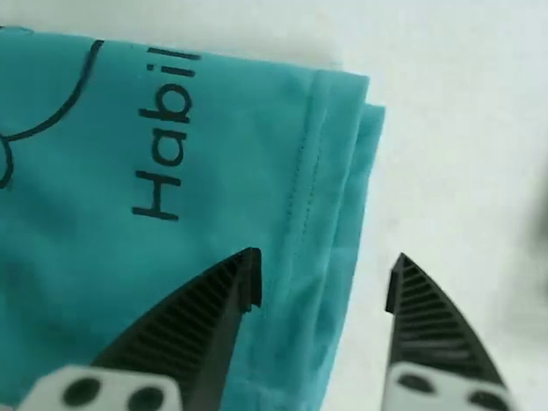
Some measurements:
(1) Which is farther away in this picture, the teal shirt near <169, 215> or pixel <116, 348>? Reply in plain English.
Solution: In terms of distance to the camera, between the teal shirt near <169, 215> and pixel <116, 348> the larger belongs to the teal shirt near <169, 215>.
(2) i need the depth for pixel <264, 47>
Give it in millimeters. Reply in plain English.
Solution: Relative to the camera, pixel <264, 47> sits at a depth of 157 millimeters.
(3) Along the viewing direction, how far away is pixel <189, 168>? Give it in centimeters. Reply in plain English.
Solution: Looking through the camera, pixel <189, 168> is about 14.6 centimeters away.
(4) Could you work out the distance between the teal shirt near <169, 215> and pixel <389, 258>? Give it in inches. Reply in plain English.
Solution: A string stretched from the teal shirt near <169, 215> to pixel <389, 258> would measure 3.6 inches.
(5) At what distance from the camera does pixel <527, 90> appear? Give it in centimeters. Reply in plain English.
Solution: The z-distance from the camera to pixel <527, 90> is 15.2 centimeters.
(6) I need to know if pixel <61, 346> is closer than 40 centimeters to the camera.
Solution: Yes
